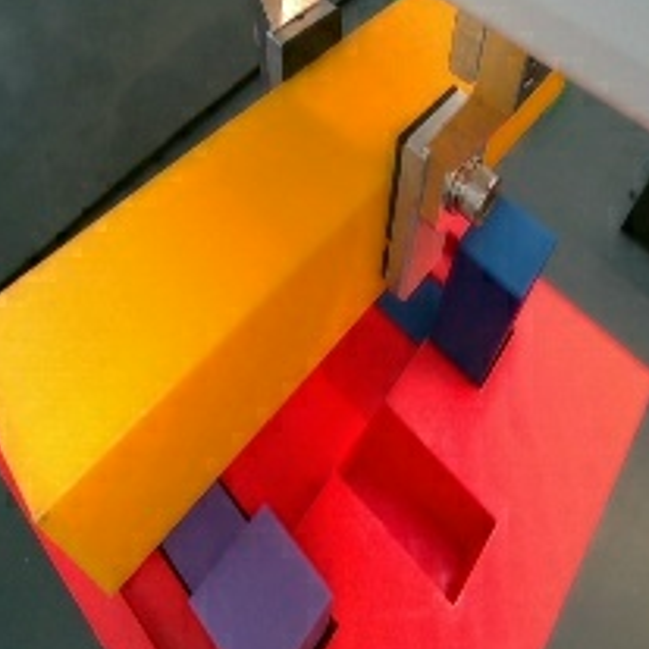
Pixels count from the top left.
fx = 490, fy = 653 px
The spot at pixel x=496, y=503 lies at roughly 211 mm from the camera.
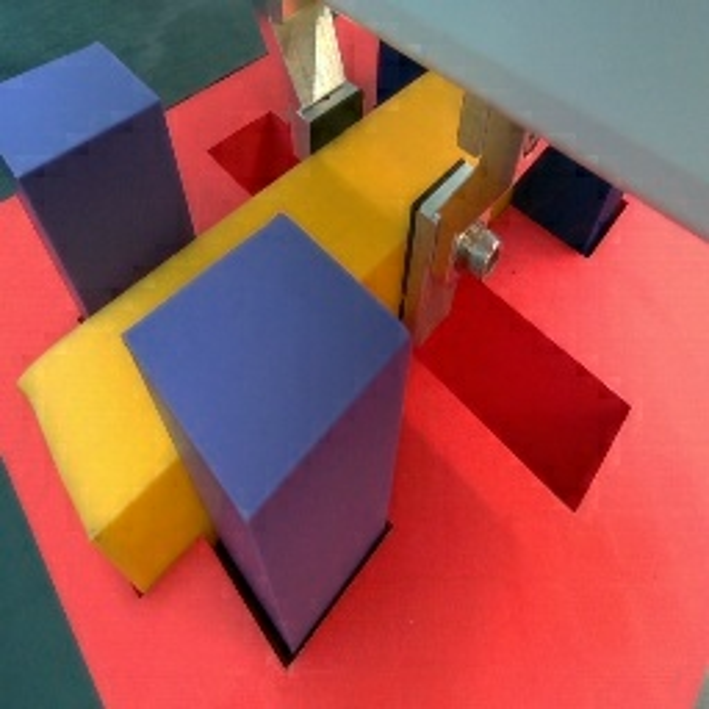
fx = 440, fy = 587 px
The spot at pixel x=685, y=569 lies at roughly 101 mm from the camera.
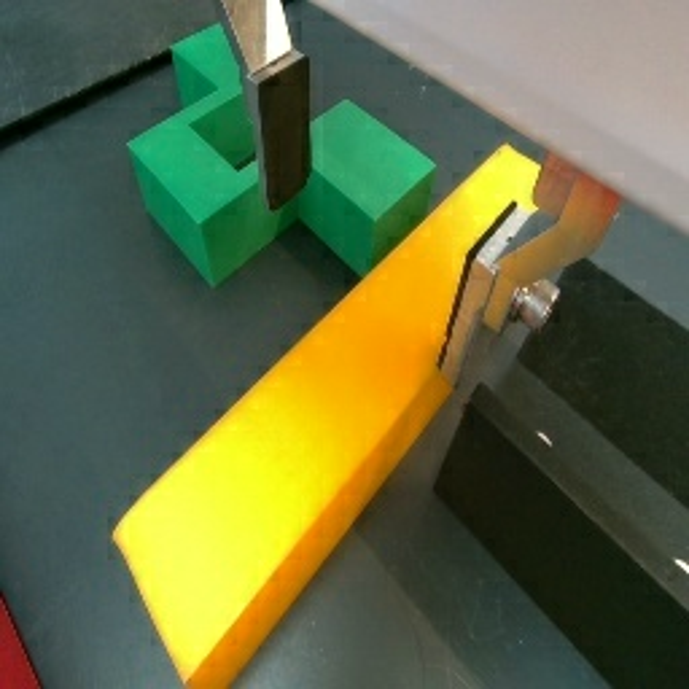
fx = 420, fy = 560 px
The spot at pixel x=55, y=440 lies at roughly 162 mm from the camera.
